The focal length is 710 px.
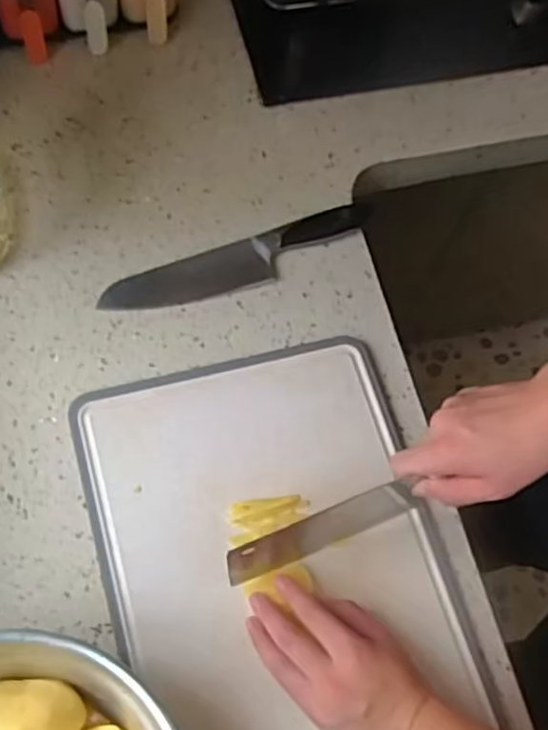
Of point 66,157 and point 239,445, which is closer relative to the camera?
point 239,445

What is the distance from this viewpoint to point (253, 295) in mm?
710

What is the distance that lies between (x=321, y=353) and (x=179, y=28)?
1.448ft

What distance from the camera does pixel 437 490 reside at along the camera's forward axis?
21.59 inches

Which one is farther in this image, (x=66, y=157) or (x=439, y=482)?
(x=66, y=157)

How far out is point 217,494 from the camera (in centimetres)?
61.4

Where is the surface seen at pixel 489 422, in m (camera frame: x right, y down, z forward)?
(0.153, 0.045, 0.523)

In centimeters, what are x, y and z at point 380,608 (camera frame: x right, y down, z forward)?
(8.8, 20.9, 59.3)

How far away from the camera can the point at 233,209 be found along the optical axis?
29.36 inches

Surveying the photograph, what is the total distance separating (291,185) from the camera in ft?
2.525

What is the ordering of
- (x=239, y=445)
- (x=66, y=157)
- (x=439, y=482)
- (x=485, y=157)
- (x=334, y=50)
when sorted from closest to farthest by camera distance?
(x=439, y=482) → (x=239, y=445) → (x=66, y=157) → (x=485, y=157) → (x=334, y=50)

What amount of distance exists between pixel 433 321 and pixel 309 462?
100.7 cm

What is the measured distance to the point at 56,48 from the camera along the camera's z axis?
2.626 ft

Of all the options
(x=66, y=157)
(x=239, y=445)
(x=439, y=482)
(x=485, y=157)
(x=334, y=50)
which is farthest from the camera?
(x=334, y=50)

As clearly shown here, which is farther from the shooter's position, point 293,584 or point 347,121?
point 347,121

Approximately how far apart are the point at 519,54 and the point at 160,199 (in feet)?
1.820

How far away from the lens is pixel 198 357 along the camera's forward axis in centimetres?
67.5

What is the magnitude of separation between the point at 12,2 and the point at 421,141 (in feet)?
1.504

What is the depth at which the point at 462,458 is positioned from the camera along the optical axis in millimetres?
526

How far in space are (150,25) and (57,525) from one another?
22.03 inches

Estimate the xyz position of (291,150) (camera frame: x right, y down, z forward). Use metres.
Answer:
(0.014, -0.226, 0.786)

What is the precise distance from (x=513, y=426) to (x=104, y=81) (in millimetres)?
576

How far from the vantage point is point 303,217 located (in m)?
0.755
